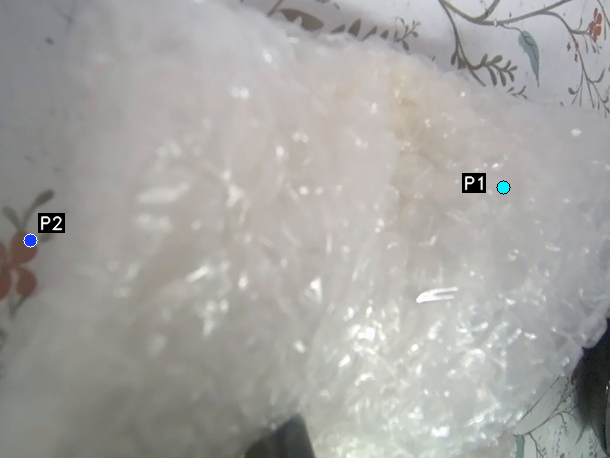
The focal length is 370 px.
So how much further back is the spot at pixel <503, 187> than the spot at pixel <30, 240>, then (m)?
It's 0.050 m deeper.
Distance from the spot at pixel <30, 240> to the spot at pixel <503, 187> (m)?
It's about 0.129 m.
